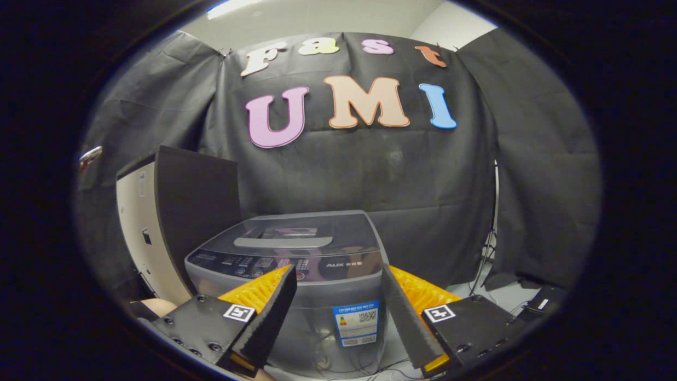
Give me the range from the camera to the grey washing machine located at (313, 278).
That's 7.4 in.
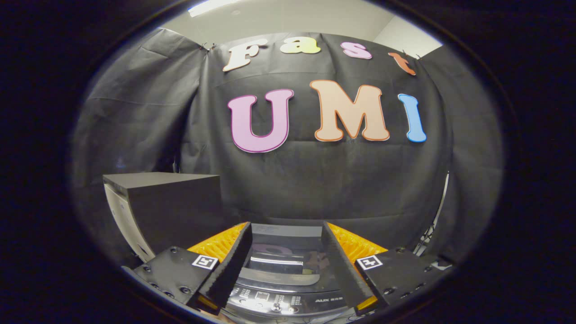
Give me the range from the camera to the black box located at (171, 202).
That's 8.2 in.
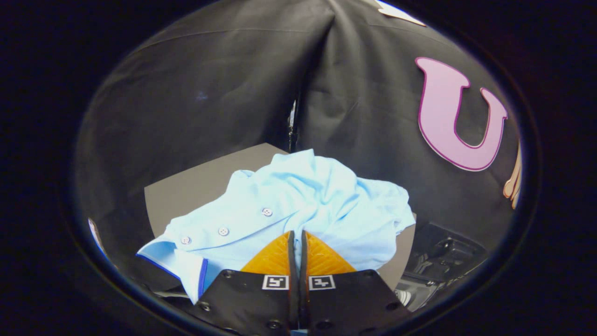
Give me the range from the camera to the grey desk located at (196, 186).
That's 8.2 in.
